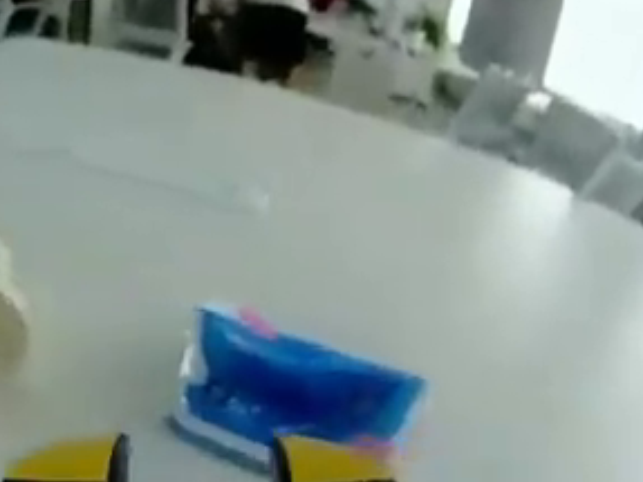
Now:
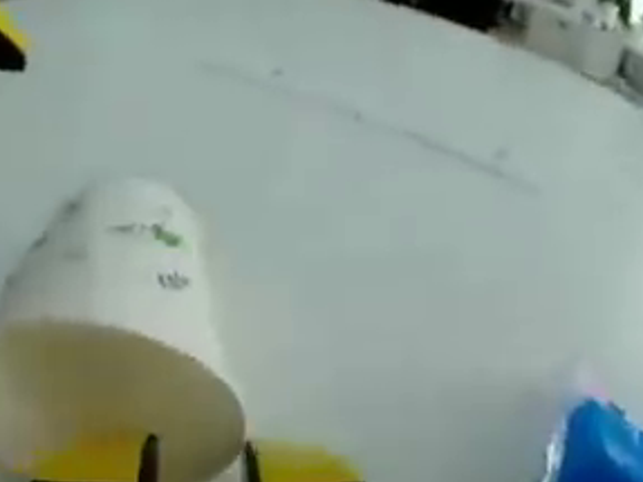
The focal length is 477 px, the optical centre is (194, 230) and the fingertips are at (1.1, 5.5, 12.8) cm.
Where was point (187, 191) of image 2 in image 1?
[2, 236]
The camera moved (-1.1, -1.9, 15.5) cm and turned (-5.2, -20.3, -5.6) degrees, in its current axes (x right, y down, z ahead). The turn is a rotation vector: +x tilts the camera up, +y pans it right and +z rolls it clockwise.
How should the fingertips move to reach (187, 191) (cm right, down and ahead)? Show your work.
In image 1: (2, 236)
Lens distortion: small
Without the rotation = (2, 236) rotated by (5.2, 20.3, 5.6) degrees = (182, 184)
Shift in y = 184 - 191 = -7 px, too small to triangulate
Depth by eye: about 24.4 cm
Right of the camera = (x - centre x) * depth / focal length = (187 - 194) * 24.4 / 477 = -0.4 cm
Down from the camera = (y - centre y) * depth / focal length = (191 - 230) * 24.4 / 477 = -2.0 cm
Offset = (right, down, depth) - fingertips = (-0.4, -2.0, 24.4) - (1.1, 5.5, 12.8) = (-1.5, -7.5, 11.6) cm
Between the fingers? no
